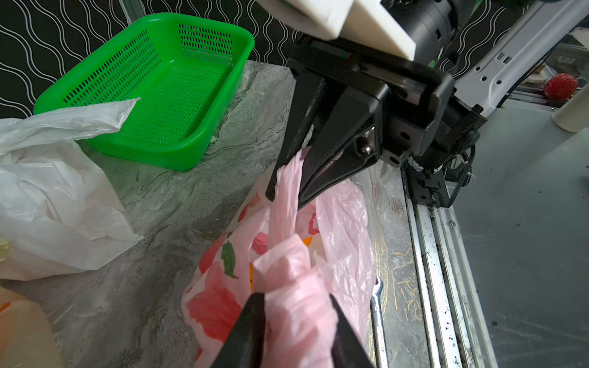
Q1. Which is closer to where the photo was taken from, pixel [461, 129] or pixel [162, 62]?
A1. Pixel [461, 129].

Q2. Let me know the depth of pixel [538, 309]. (in cm)
A2. 35.1 cm.

Q3. How far does the camera sit from pixel [77, 303] (cm)?
A3. 30.1 cm.

Q4. Is pixel [476, 220] out past 100 cm from the camera? Yes or no?
A4. No.

Q5. distance camera pixel [441, 23]
(in cm)
A5. 14.7 cm.

Q6. the depth at pixel [112, 111] (cm)?
A6. 25.0 cm.

